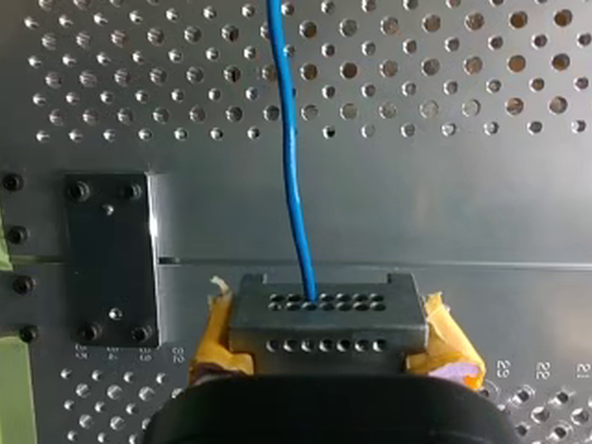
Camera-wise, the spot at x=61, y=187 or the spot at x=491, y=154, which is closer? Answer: spot at x=491, y=154
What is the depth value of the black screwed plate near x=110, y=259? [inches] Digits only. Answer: 12.4
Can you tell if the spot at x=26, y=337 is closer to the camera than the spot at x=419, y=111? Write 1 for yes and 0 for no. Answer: 0
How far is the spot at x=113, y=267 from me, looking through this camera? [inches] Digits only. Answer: 12.4
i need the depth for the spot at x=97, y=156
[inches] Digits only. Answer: 12.3
